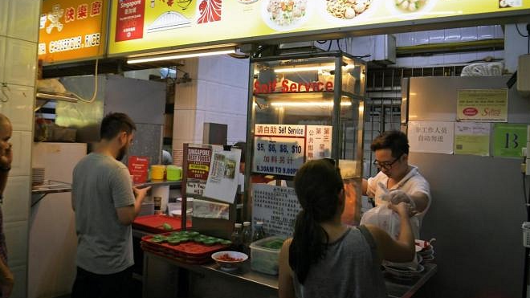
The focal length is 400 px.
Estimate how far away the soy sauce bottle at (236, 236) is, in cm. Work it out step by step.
Edges: (238, 223), (236, 250)
Real span ≈ 18.8 cm
Span in pixels = √((238 - 236)² + (250 - 223)²) = 27 px
Depth = focal length · real span / span in pixels = 400 · 18.8 / 27 = 278.5 cm
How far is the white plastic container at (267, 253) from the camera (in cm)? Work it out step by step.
Edges: (269, 236), (270, 275)
Real span ≈ 22.0 cm
Span in pixels = √((270 - 269)² + (275 - 236)²) = 39 px
Depth = focal length · real span / span in pixels = 400 · 22.0 / 39 = 225.6 cm
